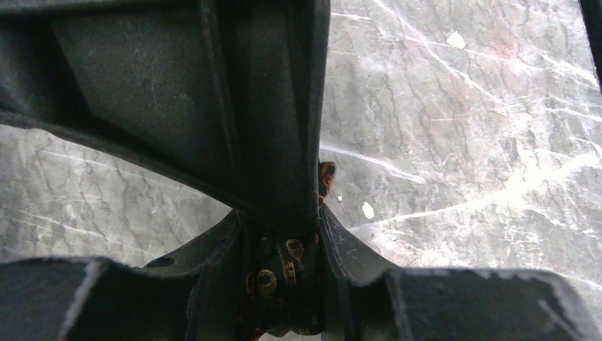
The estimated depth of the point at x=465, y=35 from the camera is 6.6 inches.
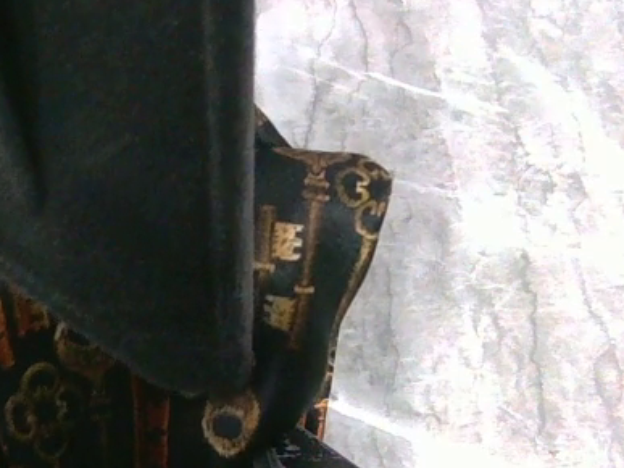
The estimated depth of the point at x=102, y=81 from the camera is 2.5 inches.
